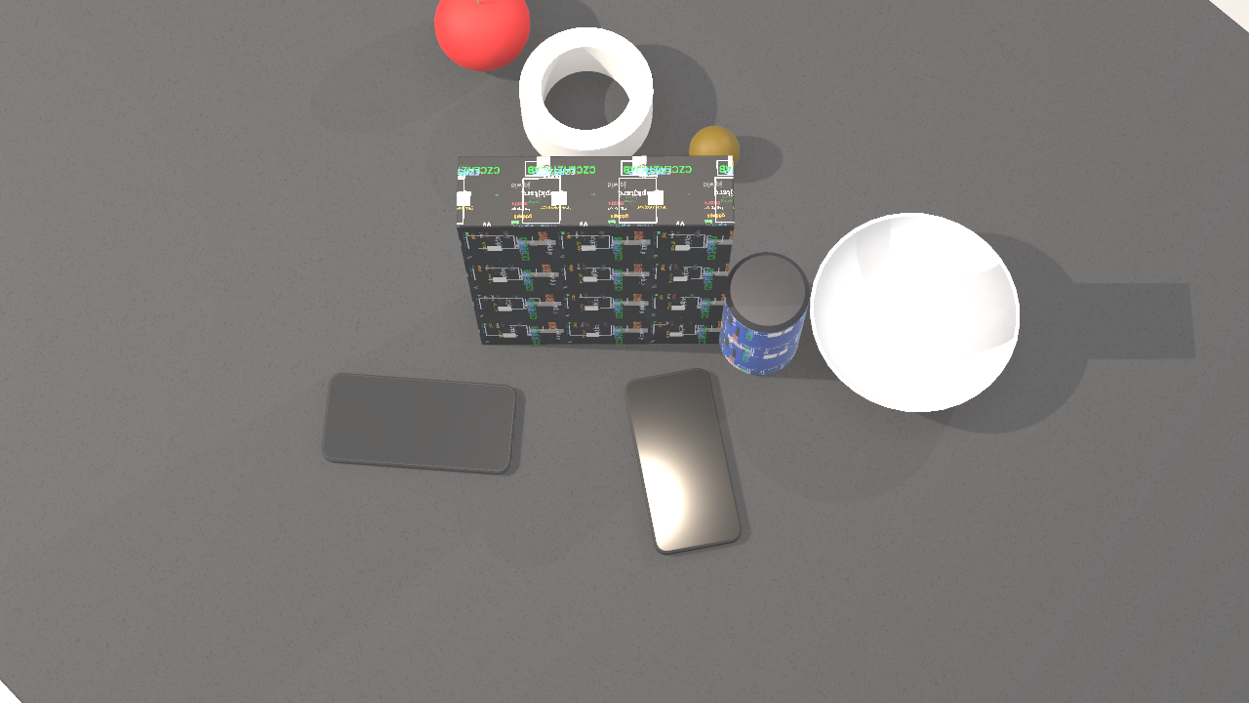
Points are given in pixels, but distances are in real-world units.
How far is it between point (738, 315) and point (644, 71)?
0.853ft

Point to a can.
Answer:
[763, 312]

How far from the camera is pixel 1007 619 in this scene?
168.9cm

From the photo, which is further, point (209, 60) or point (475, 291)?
point (209, 60)

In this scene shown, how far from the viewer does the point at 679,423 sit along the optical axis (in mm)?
1729

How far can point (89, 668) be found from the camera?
167.8 centimetres

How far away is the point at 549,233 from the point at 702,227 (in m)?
0.108

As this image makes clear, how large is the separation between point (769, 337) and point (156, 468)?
0.510 meters

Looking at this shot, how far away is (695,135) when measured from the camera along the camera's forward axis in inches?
70.19

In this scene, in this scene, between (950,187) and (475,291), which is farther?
(950,187)

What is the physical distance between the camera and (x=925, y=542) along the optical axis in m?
1.708

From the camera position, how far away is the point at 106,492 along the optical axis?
1.721 meters

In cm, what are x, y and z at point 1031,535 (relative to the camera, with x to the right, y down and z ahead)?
(32.8, 14.8, 171.0)

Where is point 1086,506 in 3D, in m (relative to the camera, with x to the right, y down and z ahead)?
(0.373, 0.125, 1.717)

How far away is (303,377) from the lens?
5.742 feet

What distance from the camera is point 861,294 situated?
176.5cm

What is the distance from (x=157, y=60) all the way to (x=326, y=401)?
13.61 inches
